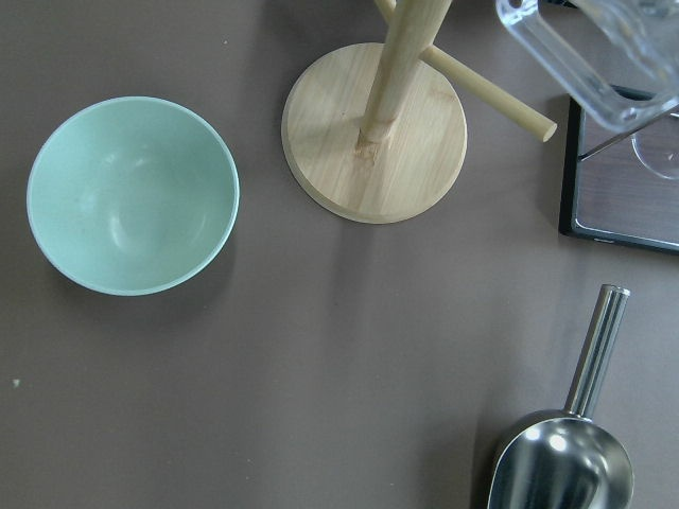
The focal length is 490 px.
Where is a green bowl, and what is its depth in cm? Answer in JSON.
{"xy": [133, 195], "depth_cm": 36.3}
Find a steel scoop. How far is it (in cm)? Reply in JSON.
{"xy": [563, 468], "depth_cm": 34.7}
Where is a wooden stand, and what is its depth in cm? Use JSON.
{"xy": [373, 133], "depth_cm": 36.9}
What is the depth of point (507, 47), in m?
0.425
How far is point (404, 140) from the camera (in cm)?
39.0
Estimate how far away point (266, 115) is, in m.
0.395
